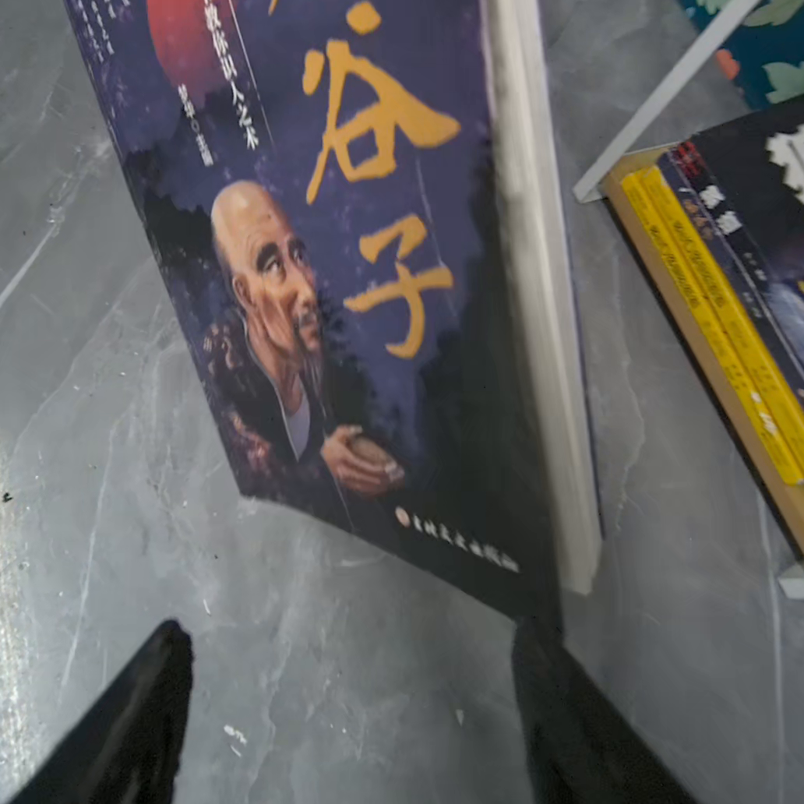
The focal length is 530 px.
In the wrist view, the vertical jog that puts the tool tip in line with the navy book at [293, 85] is 8.2 cm up.
The TCP must translate sideways to align with the navy book at [293, 85], by 1.1 cm left.
In the gripper's forward direction, the gap from the tips to the navy book at [293, 85] measures 8.5 cm.
